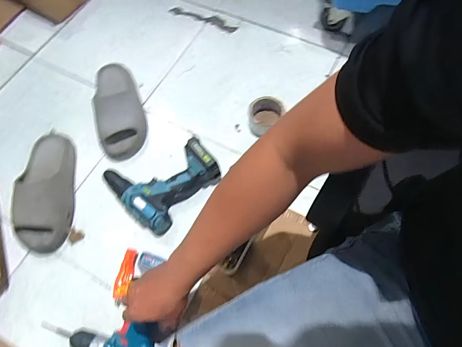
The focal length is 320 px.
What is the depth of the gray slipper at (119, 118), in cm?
79.9
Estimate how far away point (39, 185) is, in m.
0.680
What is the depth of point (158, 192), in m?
0.668
